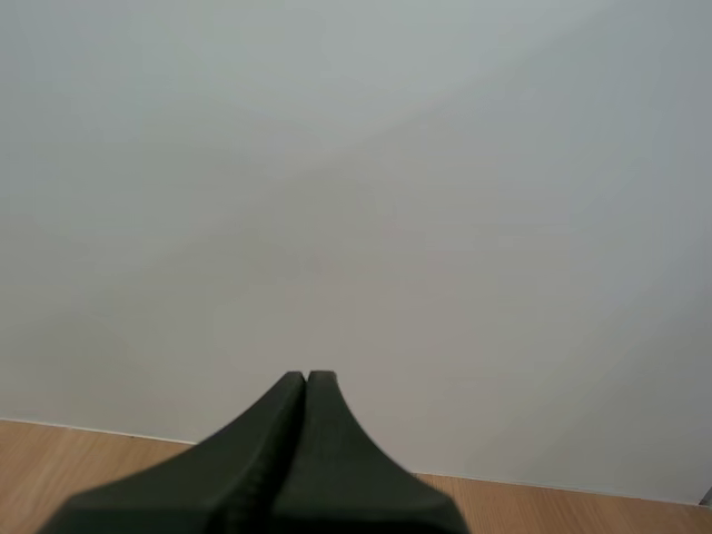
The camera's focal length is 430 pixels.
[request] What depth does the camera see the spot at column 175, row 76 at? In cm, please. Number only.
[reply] 27.5
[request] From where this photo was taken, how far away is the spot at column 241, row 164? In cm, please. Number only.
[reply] 30.0
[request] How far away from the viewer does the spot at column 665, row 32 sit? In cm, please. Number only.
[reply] 26.0
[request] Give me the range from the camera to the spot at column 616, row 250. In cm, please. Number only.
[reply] 32.5
